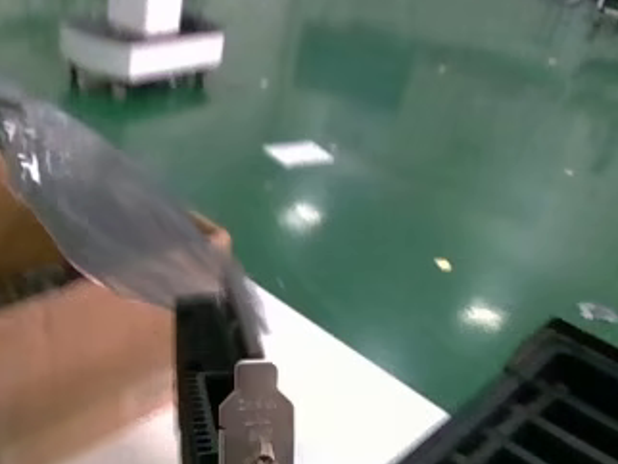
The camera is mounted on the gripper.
**which is nearer, point (382, 317) or point (246, 137)**
point (382, 317)

**Camera-to-point (572, 244) range?**
~2.79 meters

**Point (544, 411) closer than 0.2 meters to the lens?**
no

**Distance from point (382, 317) to point (544, 411)?**
~1.63 meters

**Can you measure point (524, 248) to point (246, 137)?**
~1.18 meters

**From the camera, how far is point (524, 248)?**
~2.71 meters

